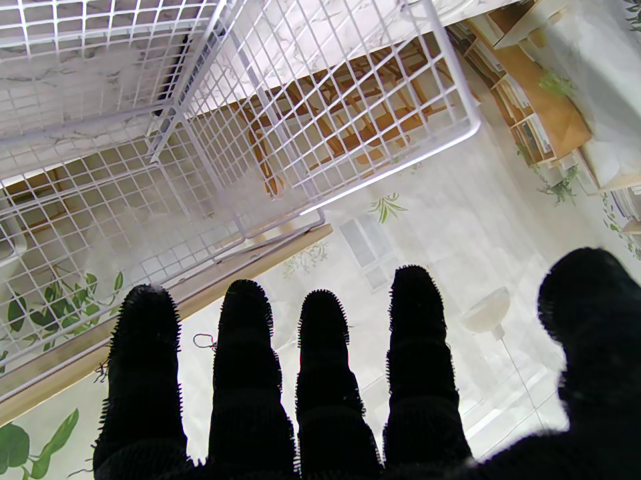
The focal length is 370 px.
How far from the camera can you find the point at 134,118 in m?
0.380

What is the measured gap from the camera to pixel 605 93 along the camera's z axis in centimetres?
104.7

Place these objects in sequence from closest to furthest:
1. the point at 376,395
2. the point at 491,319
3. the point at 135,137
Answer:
the point at 135,137 → the point at 376,395 → the point at 491,319

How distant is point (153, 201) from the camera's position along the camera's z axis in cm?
66.4

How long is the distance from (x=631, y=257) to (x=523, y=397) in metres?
0.539

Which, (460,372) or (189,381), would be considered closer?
(189,381)

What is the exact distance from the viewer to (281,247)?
25.0 centimetres

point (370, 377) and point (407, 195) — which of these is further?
point (407, 195)

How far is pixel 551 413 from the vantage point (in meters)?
0.791

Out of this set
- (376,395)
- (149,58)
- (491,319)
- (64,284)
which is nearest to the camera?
(149,58)

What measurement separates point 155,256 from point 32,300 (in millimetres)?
199

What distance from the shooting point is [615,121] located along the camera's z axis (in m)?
1.030

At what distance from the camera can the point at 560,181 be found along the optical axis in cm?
92.8

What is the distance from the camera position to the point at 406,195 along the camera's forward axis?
0.780m

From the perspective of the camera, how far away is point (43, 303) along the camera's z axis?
0.600 meters

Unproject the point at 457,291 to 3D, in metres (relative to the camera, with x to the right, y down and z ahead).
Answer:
(0.291, 0.109, 0.765)

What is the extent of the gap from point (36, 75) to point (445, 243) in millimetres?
715

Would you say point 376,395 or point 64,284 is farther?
point 376,395

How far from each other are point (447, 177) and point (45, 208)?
780 millimetres

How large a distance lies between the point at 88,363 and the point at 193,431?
504mm

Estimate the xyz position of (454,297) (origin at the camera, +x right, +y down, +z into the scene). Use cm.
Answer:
(28.3, 12.1, 76.0)

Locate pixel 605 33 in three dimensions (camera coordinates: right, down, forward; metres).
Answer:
(0.852, -0.618, 1.056)

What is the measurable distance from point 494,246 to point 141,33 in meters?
0.779
